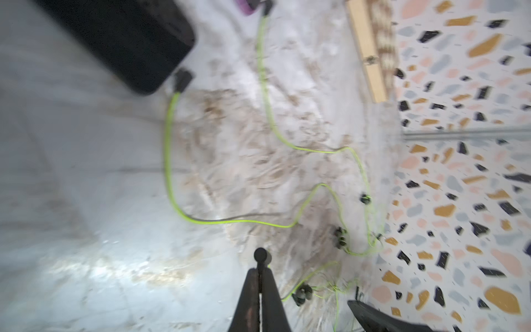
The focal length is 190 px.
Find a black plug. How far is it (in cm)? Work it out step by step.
Pixel: (183, 76)
Edge pixels: (174, 90), (187, 70)
Size in the image = √((187 − 174)² + (90 − 70)²) = 24 px
Physical size ≈ 1.8 cm
Distance from the camera = focal length × physical size / size in the image = 190 × 1.8 / 24 = 14.2 cm
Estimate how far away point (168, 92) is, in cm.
14.6
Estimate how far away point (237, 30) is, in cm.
18.1
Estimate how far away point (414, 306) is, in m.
0.62
